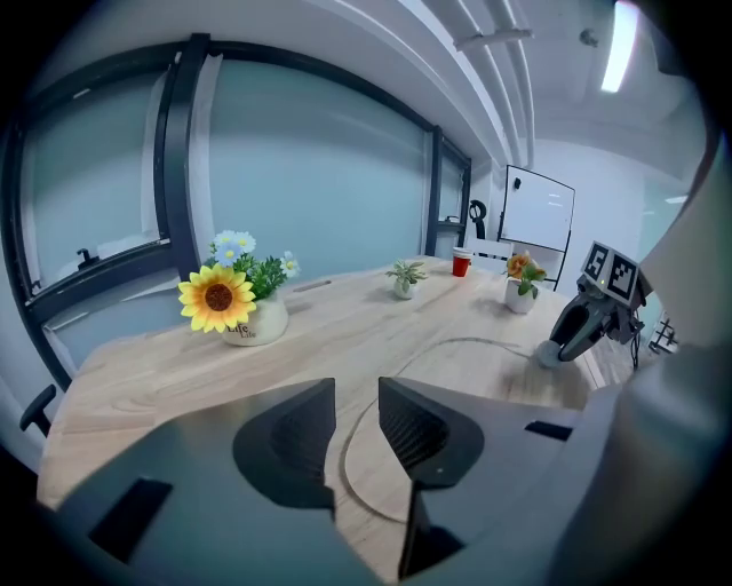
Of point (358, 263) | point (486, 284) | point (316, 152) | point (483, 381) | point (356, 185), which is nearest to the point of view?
point (483, 381)

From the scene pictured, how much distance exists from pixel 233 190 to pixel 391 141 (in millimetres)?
1026

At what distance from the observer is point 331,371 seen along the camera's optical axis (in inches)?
8.74

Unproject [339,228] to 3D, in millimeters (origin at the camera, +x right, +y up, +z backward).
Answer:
(-131, 365, -920)

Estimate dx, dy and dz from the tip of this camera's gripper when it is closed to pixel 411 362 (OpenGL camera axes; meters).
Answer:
(0.063, -0.047, -0.126)

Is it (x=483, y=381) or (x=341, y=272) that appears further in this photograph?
(x=341, y=272)

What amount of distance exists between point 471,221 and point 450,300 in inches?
81.18

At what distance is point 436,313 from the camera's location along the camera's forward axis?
362 millimetres

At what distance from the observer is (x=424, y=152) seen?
1166 millimetres

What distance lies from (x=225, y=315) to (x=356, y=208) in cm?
93.3

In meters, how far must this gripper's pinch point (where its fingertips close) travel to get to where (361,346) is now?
0.163

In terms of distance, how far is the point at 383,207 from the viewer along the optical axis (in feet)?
3.551

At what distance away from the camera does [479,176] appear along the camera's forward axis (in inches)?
63.52

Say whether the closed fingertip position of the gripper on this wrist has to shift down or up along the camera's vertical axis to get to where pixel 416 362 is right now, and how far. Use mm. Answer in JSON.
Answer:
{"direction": "down", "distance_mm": 48}

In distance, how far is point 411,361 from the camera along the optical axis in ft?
0.783

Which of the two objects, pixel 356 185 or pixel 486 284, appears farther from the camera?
pixel 356 185

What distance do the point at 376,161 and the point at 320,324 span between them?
1.083 meters

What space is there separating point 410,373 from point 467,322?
0.197 meters

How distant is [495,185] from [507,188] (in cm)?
28.1

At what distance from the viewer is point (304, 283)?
0.530 metres

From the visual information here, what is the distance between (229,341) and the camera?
24.9 centimetres

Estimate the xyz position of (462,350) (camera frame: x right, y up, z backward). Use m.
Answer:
(0.164, -0.094, -0.251)

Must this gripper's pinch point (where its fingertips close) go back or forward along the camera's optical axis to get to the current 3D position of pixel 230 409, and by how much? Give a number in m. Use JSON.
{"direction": "back", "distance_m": 0.054}

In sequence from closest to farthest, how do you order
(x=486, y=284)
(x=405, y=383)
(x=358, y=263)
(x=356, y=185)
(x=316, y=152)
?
(x=405, y=383)
(x=486, y=284)
(x=316, y=152)
(x=356, y=185)
(x=358, y=263)

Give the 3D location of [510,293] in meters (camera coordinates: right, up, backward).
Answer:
(0.377, 0.000, -0.358)

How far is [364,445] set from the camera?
134mm

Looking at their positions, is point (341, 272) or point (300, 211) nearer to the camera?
point (300, 211)
